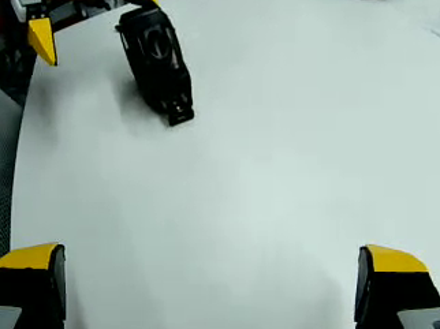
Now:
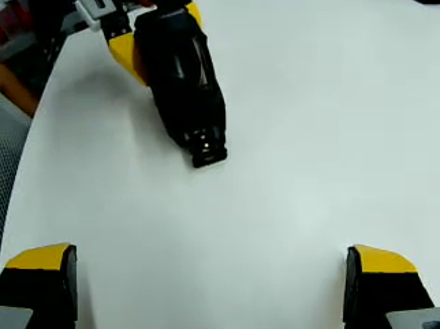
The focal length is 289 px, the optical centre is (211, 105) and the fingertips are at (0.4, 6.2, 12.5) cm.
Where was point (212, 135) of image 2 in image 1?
[182, 100]
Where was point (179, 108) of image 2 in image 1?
[158, 82]
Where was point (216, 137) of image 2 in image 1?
[186, 103]
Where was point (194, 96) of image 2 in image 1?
[169, 72]
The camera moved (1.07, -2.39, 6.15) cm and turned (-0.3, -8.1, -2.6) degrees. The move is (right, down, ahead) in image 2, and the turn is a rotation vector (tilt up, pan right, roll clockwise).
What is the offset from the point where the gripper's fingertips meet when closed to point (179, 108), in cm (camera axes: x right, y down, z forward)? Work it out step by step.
In image 1: (158, 82)
Lens distortion: small
With the camera's turn undone = (158, 82) rotated by (0.3, 8.1, 2.6) degrees = (201, 79)
Disparity in y = 79 - 108 = -29 px
Pixels from centre = 79 - 105 = -26 px
Depth = (focal length × move down - pixels from centre × move ahead) / disparity = (289 × (-2.39) - (-26) × 6.15) / (-29) = (-690.71 - (-159.9)) / (-29) = -530.81 / (-29) = 18.3 cm
Right of the camera = (x - centre x) × depth / focal length = (179 - 211) × 18.3 / 289 = -2.0 cm
Down from the camera = (y - centre y) × depth / focal length = (108 - 105) × 18.3 / 289 = 0.2 cm
Offset = (right, down, depth) - fingertips = (-2.0, 0.2, 18.3) - (0.4, 6.2, 12.5) = (-2.4, -6.0, 5.8) cm
Between the fingers? no
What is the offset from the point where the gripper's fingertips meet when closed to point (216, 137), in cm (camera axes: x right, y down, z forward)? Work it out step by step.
In image 1: (186, 103)
Lens distortion: small
With the camera's turn undone = (186, 103) rotated by (0.3, 8.1, 2.6) degrees = (227, 101)
Disparity in y = 101 - 137 = -36 px
Pixels from centre = 101 - 105 = -4 px
Depth = (focal length × move down - pixels from centre × move ahead) / disparity = (289 × (-2.39) - (-4) × 6.15) / (-36) = (-690.71 - (-24.6)) / (-36) = -666.11 / (-36) = 18.5 cm
Right of the camera = (x - centre x) × depth / focal length = (216 - 211) × 18.5 / 289 = 0.3 cm
Down from the camera = (y - centre y) × depth / focal length = (137 - 105) × 18.5 / 289 = 2.0 cm
Offset = (right, down, depth) - fingertips = (0.3, 2.0, 18.5) - (0.4, 6.2, 12.5) = (-0.1, -4.2, 6.0) cm
Between the fingers? no
